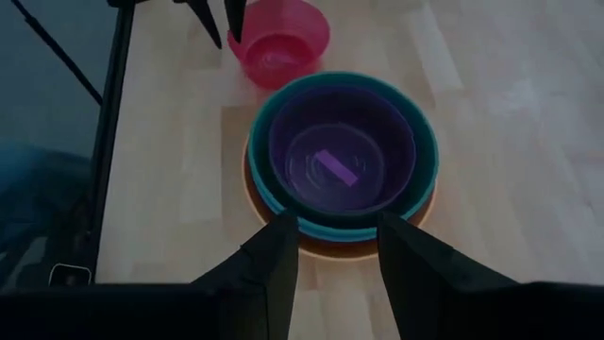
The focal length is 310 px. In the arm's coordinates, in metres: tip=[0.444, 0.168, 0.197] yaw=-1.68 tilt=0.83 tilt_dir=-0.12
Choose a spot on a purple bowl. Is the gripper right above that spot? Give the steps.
Purple bowl: pixel (343, 145)
Where the gripper would land: (313, 286)
Error right in the picture ≈ 0.027 m
Error up in the picture ≈ 0.118 m
Picture right, in the arm's axes = (cos(yaw), sin(yaw)) = (cos(-1.68), sin(-1.68)) = (-0.109, -0.994)
Picture up, in the arm's axes = (-sin(yaw), cos(yaw)) = (0.994, -0.109)
Move = error right × picture right + error up × picture up = 0.027 × (-0.109, -0.994) + 0.118 × (0.994, -0.109) = (0.114, -0.040) m
New position = tip + move = (0.444, 0.168) + (0.114, -0.040) = (0.558, 0.128) m
Distance to move = √(0.114² + (-0.040)²) = 0.121 m
Lined up (within 0.02 m)? 0.121 ≥ 0.02, so no
